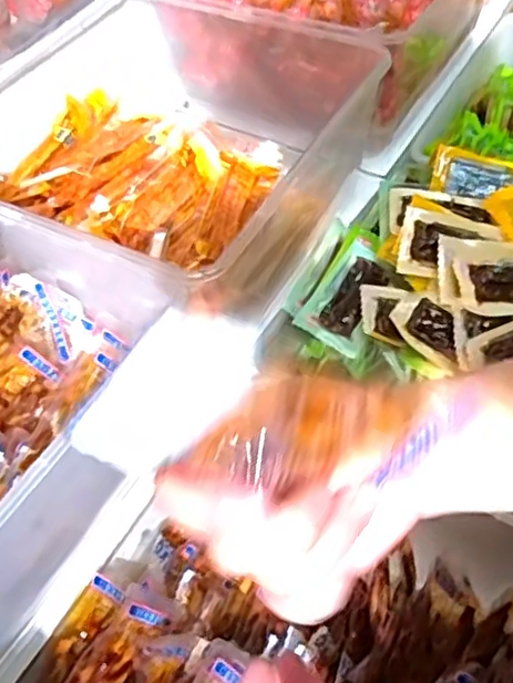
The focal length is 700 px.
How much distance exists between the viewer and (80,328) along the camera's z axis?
0.539 m

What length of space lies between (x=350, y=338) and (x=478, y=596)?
0.212 meters

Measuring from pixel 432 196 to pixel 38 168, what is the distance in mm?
353

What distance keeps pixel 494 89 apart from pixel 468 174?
0.838 ft

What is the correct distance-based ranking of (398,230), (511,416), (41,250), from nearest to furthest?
(511,416), (41,250), (398,230)

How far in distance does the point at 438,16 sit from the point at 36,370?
0.686 m

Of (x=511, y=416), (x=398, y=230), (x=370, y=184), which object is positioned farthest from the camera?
(x=370, y=184)

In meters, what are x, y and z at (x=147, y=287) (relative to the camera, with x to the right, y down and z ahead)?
(-0.074, -0.037, 0.477)

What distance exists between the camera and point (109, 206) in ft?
1.925

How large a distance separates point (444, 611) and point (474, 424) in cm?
29.1

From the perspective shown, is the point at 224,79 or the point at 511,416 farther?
the point at 224,79

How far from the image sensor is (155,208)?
22.97 inches

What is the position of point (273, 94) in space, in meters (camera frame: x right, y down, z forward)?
(0.018, -0.269, 0.750)

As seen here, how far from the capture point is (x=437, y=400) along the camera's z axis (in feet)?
0.915

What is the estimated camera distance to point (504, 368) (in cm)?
30.4

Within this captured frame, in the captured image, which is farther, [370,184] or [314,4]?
[370,184]

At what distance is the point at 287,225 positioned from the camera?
62.8 centimetres

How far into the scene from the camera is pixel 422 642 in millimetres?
497

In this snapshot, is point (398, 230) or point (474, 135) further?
point (474, 135)

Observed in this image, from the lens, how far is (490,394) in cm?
28.5

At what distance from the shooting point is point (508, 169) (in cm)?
63.3

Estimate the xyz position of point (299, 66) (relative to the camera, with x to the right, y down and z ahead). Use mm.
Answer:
(43, -274, 685)

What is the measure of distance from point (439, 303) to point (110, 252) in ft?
0.865
